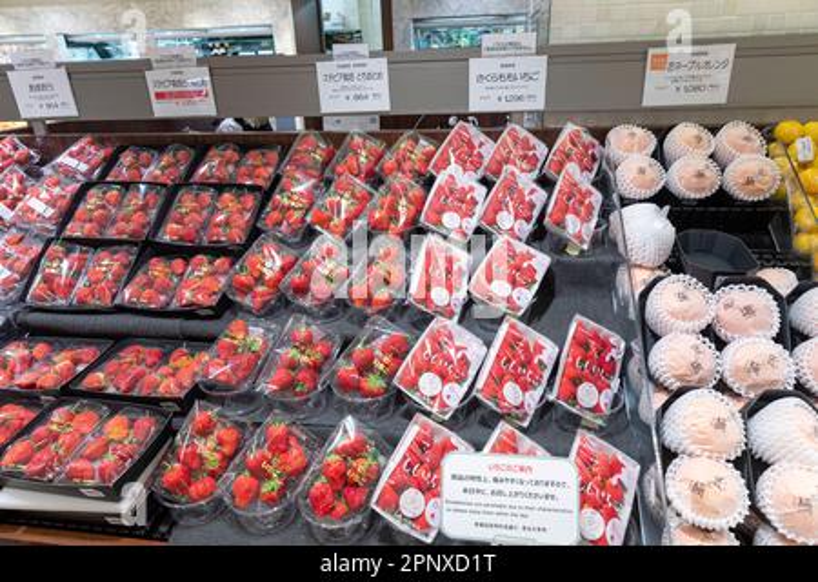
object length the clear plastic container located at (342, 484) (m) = 0.162
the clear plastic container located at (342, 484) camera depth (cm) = 93.9
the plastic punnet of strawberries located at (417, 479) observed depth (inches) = 35.7
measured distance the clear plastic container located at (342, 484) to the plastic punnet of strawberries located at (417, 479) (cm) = 10.3
